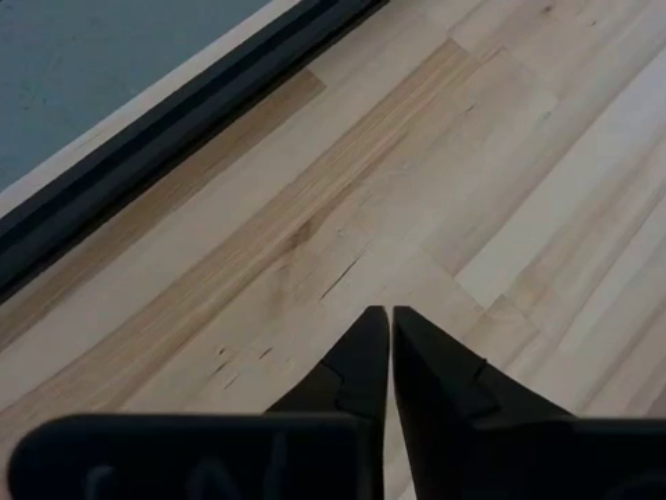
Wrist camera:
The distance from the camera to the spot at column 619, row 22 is 27cm.
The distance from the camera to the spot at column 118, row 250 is 21cm.
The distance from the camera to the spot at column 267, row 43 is 23cm.
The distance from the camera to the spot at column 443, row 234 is 22cm.
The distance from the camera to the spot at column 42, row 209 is 19cm.
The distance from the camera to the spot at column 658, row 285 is 23cm.
